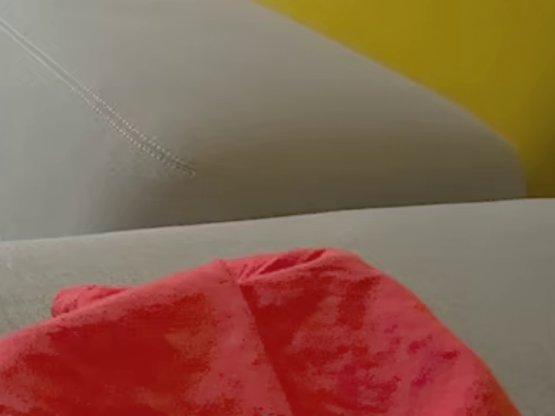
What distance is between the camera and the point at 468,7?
100.8 centimetres

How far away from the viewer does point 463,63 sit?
1.005 m

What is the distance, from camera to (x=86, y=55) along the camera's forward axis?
2.487 feet

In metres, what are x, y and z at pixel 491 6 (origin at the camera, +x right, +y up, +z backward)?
(0.246, 0.236, -0.986)

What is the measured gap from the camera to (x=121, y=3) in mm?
935

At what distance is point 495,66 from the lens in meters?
0.978

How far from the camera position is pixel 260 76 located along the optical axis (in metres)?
0.784

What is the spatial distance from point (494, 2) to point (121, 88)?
508 millimetres

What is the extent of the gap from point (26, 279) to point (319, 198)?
378 mm

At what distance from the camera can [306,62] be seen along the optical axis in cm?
87.2

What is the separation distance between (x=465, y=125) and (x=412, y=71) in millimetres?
228

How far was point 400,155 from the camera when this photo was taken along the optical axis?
75.0 cm

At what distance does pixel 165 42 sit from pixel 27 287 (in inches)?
21.41

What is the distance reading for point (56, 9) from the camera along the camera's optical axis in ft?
2.834

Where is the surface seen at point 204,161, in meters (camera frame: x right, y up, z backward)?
(-0.062, 0.039, -0.613)

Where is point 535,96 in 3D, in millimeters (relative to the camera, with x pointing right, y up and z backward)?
(287, 122, -940)

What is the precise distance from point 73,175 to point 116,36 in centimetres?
20.6
